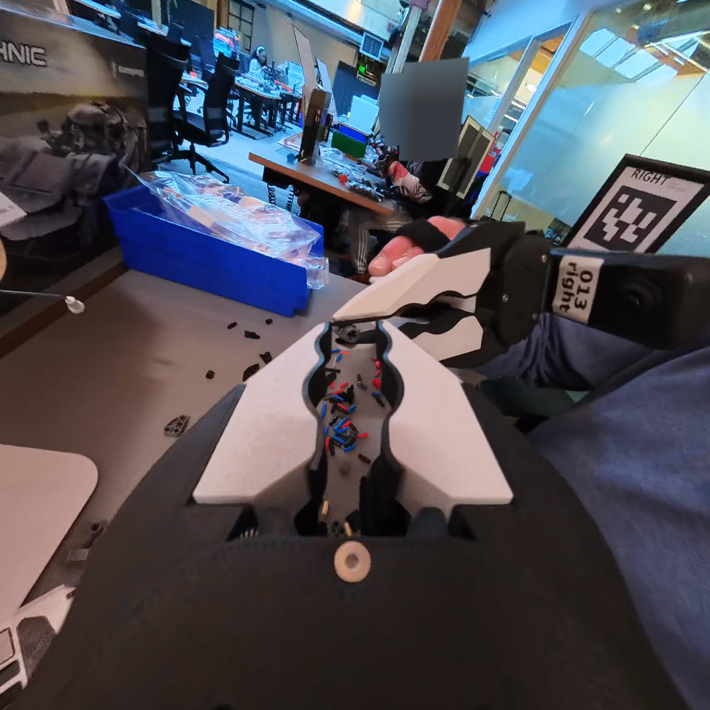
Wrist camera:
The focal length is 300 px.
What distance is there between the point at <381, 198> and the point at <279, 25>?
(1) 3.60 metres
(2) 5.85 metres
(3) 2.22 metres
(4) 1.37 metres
2
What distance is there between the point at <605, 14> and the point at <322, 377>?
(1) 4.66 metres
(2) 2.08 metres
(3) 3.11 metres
1
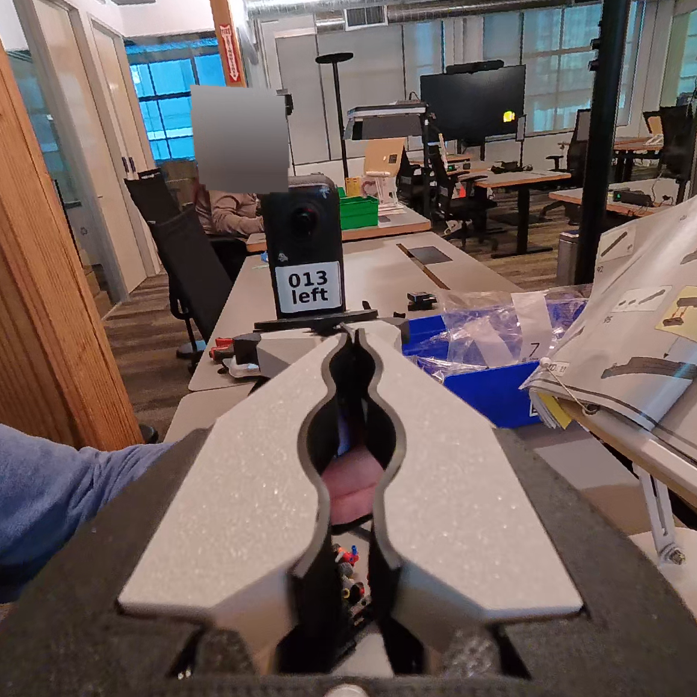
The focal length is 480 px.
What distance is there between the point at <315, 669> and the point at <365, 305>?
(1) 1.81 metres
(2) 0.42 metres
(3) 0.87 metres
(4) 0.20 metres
3
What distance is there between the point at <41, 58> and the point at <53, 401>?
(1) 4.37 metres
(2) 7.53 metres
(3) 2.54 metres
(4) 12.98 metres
1
